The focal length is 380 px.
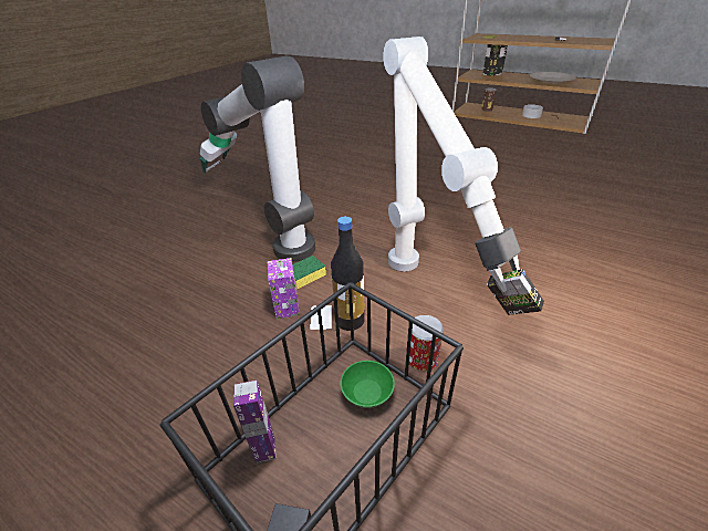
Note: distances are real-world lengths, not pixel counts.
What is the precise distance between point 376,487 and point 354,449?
11.5 cm

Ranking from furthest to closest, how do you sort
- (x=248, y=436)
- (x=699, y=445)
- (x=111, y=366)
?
(x=111, y=366), (x=699, y=445), (x=248, y=436)

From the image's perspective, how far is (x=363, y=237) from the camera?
4.271 feet

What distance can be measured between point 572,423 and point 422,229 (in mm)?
749

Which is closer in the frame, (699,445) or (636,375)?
(699,445)

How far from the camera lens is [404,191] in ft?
3.325

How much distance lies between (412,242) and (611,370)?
0.567 metres

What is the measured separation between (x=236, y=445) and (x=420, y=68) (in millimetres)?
854

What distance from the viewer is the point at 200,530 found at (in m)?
0.626

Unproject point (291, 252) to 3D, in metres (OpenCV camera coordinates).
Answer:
(-0.194, -0.039, 1.181)

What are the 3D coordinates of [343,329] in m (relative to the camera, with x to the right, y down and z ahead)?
(-0.027, 0.161, 0.966)

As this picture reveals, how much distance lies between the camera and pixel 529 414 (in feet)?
2.528

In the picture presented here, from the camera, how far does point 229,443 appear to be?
2.432 feet

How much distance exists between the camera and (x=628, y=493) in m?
0.650

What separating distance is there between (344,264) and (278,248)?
1.381 feet

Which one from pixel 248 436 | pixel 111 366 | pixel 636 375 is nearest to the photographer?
pixel 248 436

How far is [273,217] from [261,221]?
0.290 m

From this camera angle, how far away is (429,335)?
31.45 inches

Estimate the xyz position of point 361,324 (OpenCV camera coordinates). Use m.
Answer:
(0.018, 0.151, 0.970)

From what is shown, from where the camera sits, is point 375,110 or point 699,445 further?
point 375,110

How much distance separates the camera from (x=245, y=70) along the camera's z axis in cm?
89.8

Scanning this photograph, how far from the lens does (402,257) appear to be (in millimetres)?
1136

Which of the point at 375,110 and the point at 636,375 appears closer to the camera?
the point at 636,375
